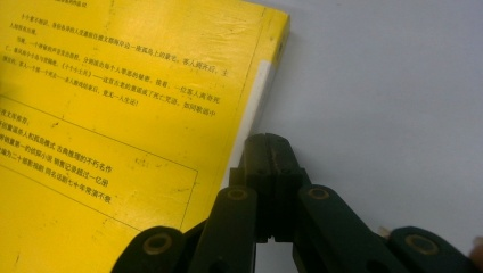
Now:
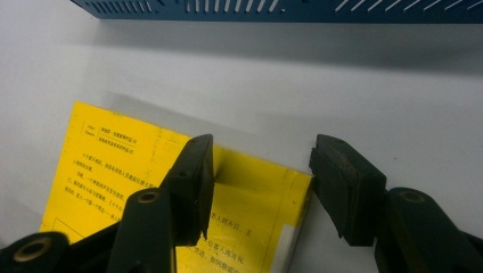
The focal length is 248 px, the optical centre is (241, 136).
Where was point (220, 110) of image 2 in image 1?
out of view
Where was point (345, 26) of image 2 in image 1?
out of view
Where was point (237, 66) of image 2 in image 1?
out of view
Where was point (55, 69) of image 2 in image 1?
out of view
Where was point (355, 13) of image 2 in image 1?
out of view
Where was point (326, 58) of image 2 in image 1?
out of view
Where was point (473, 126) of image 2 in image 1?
out of view
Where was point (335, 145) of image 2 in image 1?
on the gripper
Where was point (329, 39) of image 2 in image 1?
out of view
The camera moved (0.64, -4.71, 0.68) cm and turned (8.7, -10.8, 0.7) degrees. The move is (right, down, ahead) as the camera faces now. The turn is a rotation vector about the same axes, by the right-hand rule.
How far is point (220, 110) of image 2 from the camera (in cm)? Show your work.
Same point in image 1: out of view, so can't triangulate
Estimated depth ~ 13.5 cm
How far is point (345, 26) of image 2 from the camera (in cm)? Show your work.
Same point in image 1: out of view, so can't triangulate
Estimated depth ~ 11.4 cm
